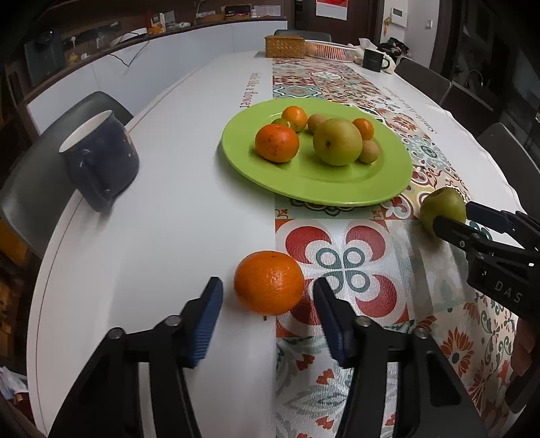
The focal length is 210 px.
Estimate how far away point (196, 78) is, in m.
0.468
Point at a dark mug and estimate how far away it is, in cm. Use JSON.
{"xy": [100, 155], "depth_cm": 14.8}
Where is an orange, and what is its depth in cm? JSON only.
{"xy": [269, 279], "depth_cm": 10.5}
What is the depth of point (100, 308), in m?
0.124
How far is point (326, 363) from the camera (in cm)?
10.8
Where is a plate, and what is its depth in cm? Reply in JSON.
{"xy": [306, 178], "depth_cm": 18.7}
